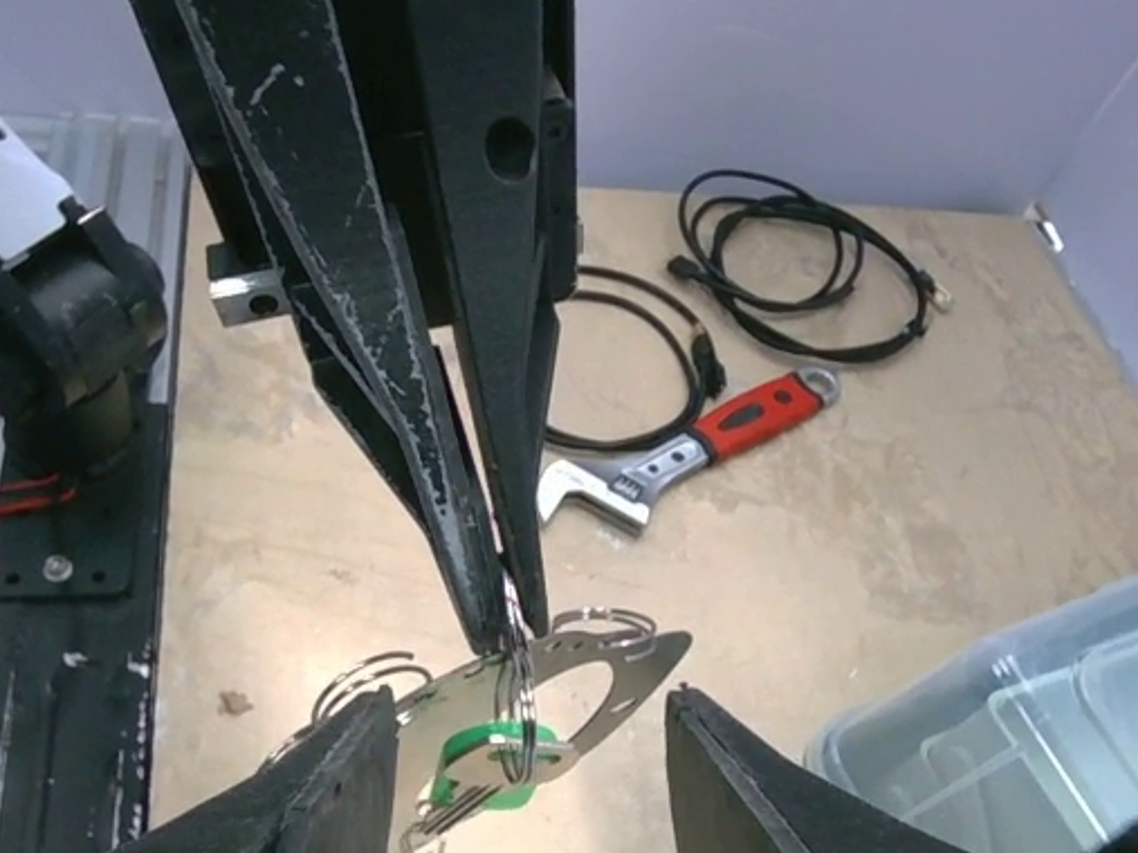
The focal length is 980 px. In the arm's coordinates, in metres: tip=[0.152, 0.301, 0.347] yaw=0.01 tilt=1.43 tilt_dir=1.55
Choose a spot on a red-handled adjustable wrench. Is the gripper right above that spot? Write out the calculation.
Red-handled adjustable wrench: pixel (616, 485)
Going straight down, the gripper lands at: (492, 766)
Error right in the picture: about 0.111 m
Error up in the picture: about 0.283 m
Picture right, in the arm's axes = (cos(yaw), sin(yaw)) = (cos(0.01), sin(0.01)) = (1.000, 0.010)
Picture up, in the arm's axes = (-sin(yaw), cos(yaw)) = (-0.010, 1.000)
Move = error right * picture right + error up * picture up = 0.111 * (1.000, 0.010) + 0.283 * (-0.010, 1.000) = (0.108, 0.284) m
Goal = tip + move = (0.152, 0.301) + (0.108, 0.284) = (0.260, 0.585) m
Length of the move = sqrt(0.108^2 + 0.284^2) = 0.304 m
Lined up (within 0.02 m)? 0.304 >= 0.02, so no
